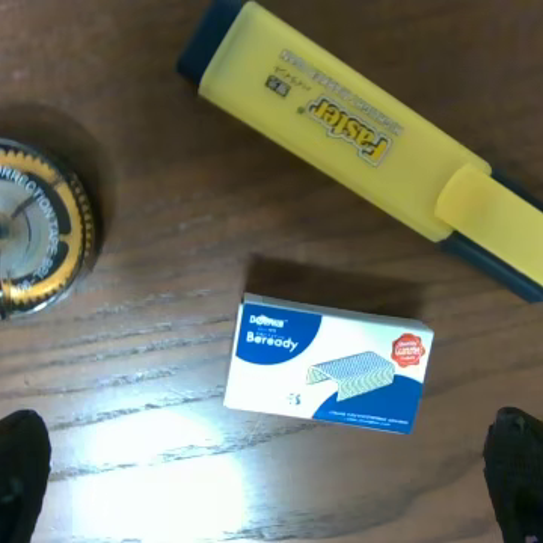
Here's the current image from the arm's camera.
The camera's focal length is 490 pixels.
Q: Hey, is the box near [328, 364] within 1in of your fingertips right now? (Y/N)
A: N
